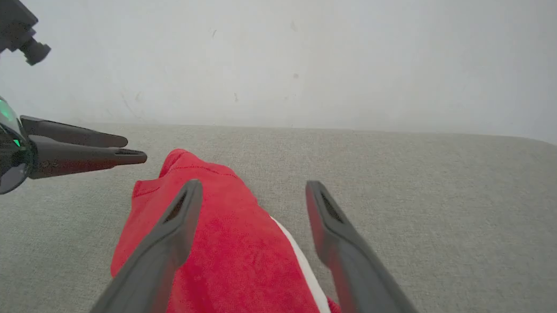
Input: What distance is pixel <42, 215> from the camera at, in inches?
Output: Approximately 10.0 inches.
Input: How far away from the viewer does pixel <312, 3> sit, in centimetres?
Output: Estimated at 43.6 centimetres.
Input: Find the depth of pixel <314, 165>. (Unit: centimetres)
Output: The depth is 34.0 centimetres.
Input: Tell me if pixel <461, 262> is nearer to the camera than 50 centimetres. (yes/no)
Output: Yes
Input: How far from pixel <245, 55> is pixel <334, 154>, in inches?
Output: Around 10.7 inches.
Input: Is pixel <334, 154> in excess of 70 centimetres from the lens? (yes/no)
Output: No
